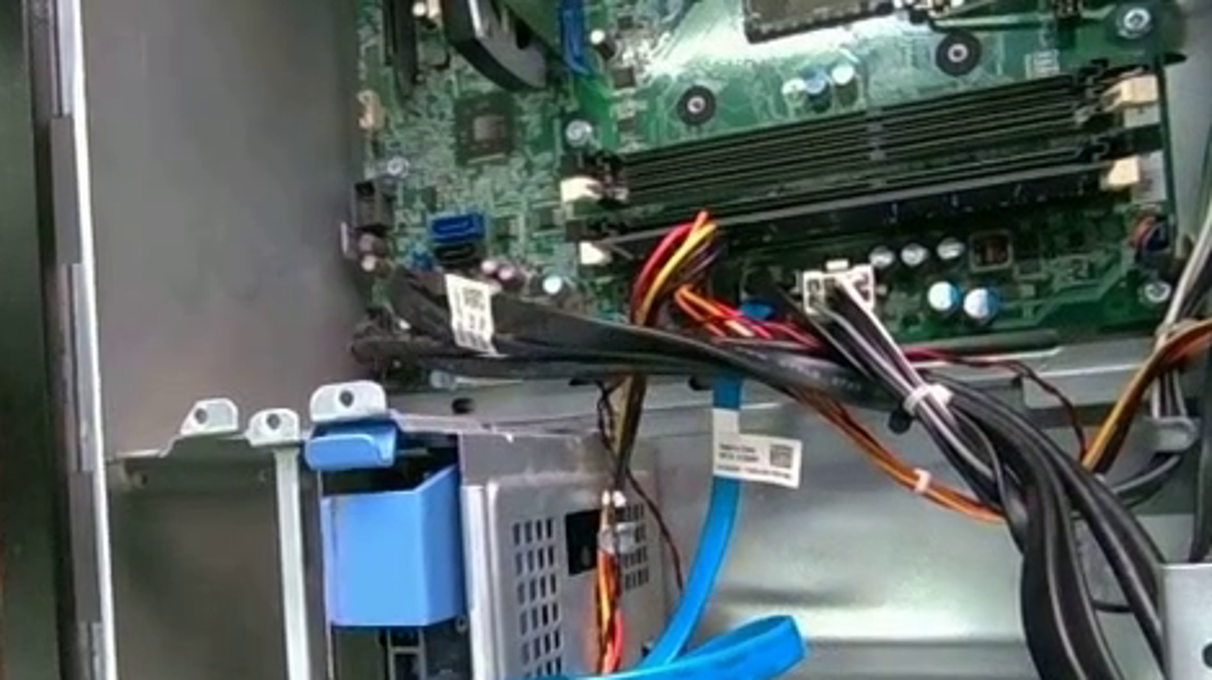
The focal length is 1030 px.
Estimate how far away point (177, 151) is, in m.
0.272
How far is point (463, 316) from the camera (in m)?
0.267
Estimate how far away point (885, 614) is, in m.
0.312
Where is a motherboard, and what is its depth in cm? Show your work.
Position in the image: (867, 47)
Edges: (360, 85), (1161, 85)
Size in the image = 1161 - 360 = 801 px
Actual size ≈ 24.5 cm
Distance from the camera = focal length * actual size / size in the image = 1030 * 24.5 / 801 = 31.5 cm
